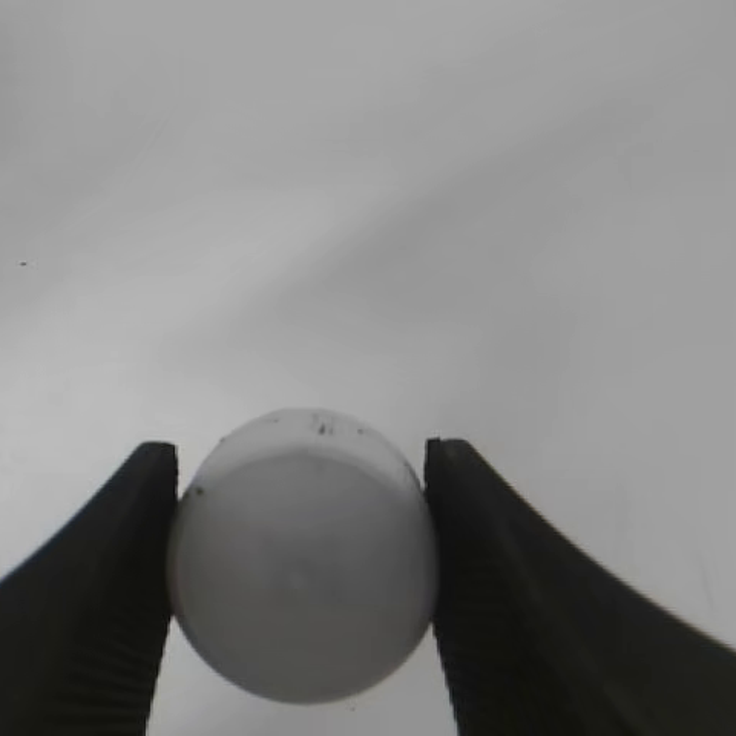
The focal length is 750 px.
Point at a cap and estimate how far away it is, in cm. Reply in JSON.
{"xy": [304, 572], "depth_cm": 10.6}
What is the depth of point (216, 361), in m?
0.31
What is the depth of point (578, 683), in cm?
6.1
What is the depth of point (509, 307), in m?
0.32
